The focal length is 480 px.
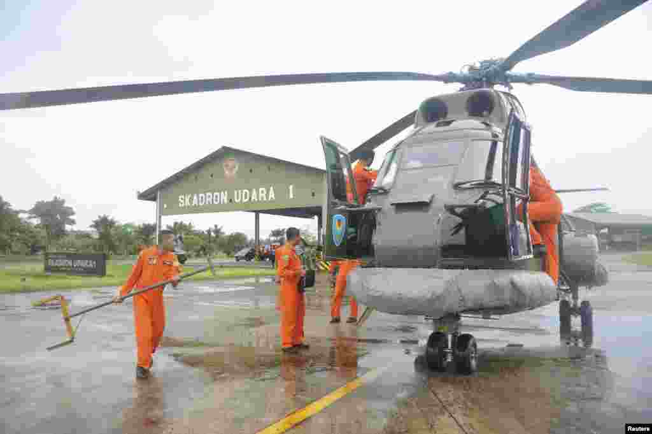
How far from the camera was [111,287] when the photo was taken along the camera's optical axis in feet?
52.7

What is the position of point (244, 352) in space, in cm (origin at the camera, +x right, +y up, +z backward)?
(-109, -183, -648)

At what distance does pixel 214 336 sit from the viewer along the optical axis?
25.2 ft

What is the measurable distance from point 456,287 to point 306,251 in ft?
55.5

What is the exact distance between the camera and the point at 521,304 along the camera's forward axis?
473 cm

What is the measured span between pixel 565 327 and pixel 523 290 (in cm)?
407

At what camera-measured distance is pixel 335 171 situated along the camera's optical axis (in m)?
5.91

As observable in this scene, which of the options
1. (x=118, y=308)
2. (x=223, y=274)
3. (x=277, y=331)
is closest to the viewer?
(x=277, y=331)

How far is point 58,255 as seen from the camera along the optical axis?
1914cm

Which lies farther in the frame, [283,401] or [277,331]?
[277,331]

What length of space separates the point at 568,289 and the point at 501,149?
3688 millimetres

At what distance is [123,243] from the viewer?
1853 inches

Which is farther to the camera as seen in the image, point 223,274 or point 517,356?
point 223,274

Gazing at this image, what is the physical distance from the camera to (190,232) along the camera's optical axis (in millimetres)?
65625

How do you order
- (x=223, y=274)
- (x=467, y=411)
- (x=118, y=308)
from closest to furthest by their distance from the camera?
(x=467, y=411) → (x=118, y=308) → (x=223, y=274)

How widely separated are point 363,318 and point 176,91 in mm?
3725

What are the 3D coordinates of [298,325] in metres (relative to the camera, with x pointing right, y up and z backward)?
(-0.38, -1.51, -6.68)

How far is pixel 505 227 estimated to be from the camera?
4.64 metres

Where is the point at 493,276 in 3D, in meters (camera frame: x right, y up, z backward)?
(1.59, -0.57, -4.56)

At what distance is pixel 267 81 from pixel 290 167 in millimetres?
21526

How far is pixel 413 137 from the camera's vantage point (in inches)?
231

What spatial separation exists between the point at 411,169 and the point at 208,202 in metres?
25.7
